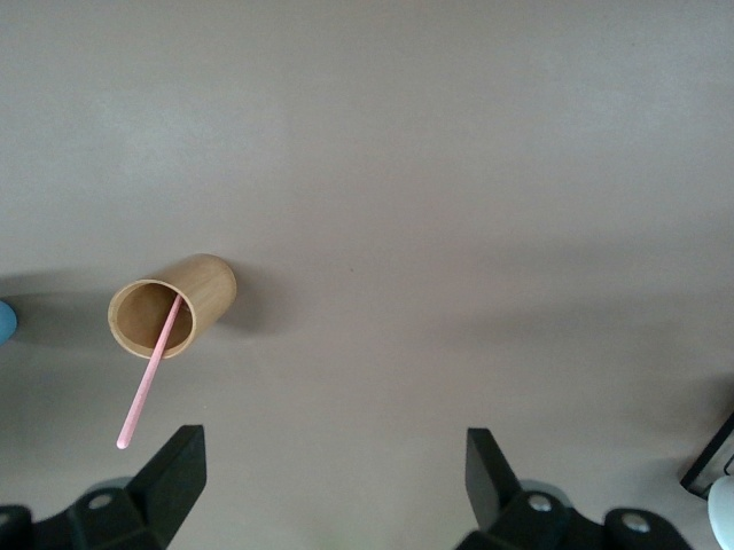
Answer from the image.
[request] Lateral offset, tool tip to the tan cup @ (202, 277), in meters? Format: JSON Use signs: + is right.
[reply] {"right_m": -0.161}
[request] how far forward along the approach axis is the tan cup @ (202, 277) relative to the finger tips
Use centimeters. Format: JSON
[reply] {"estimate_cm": 30.4}
